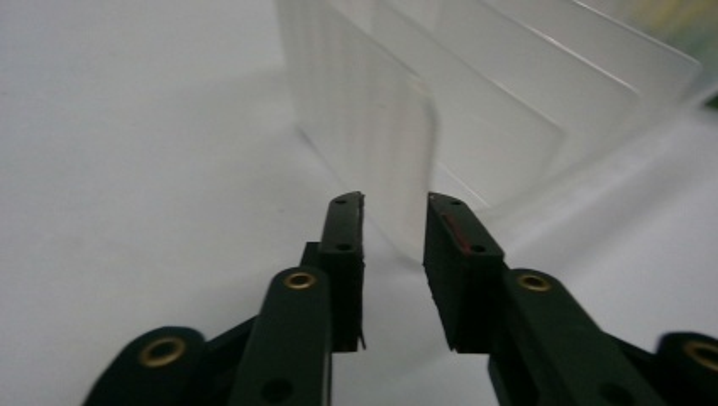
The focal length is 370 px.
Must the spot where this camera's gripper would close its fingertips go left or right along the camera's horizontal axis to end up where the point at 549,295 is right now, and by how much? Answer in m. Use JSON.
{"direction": "right", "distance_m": 0.025}

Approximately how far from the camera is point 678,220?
0.677 feet

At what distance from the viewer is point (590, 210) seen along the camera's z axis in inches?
8.03

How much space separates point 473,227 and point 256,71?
0.221 meters

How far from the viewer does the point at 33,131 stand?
0.204 meters

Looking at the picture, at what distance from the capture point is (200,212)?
0.180 meters

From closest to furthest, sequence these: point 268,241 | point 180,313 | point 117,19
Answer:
point 180,313 < point 268,241 < point 117,19

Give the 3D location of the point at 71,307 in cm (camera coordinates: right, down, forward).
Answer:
(-11.5, 4.2, 14.6)

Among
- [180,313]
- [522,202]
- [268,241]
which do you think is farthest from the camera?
[522,202]

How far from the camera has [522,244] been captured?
184 millimetres

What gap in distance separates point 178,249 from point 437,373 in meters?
0.124

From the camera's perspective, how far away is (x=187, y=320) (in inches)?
5.79

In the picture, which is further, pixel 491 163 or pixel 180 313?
pixel 491 163

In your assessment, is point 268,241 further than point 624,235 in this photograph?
No

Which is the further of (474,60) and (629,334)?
(474,60)

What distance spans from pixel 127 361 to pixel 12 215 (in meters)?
0.171

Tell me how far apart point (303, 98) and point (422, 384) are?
14.8cm

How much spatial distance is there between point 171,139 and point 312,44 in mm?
103

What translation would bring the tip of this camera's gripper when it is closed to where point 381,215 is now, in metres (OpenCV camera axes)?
(0.001, -0.002, 0.062)

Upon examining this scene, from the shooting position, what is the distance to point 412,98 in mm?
97

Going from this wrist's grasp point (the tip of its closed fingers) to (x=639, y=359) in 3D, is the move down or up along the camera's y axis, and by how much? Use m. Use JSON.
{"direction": "down", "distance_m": 0.019}

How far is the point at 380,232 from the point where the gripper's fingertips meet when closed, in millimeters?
69

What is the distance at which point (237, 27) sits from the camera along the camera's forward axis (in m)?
0.295

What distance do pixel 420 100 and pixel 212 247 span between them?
121mm

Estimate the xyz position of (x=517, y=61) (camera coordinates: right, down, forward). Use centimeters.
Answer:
(9.5, -8.6, 22.1)

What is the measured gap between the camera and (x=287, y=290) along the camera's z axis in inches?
2.67

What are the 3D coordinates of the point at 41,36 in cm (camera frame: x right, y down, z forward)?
(-22.9, -12.0, 26.3)
